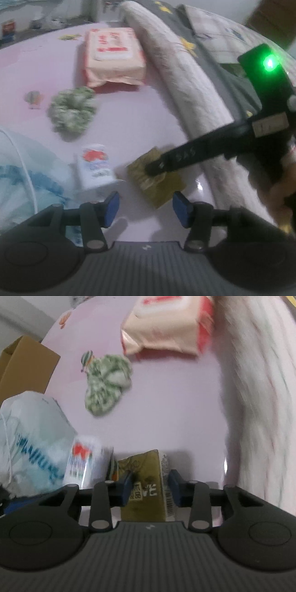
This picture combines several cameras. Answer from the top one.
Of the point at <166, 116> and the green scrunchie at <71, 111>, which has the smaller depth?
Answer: the green scrunchie at <71, 111>
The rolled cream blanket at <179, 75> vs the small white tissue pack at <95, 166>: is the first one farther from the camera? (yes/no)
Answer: yes
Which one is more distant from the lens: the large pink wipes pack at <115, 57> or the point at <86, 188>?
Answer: the large pink wipes pack at <115, 57>
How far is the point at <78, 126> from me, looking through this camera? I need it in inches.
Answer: 9.1 inches
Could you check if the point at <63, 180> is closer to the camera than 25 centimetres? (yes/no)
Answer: yes
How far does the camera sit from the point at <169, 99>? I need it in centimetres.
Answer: 32.5 centimetres
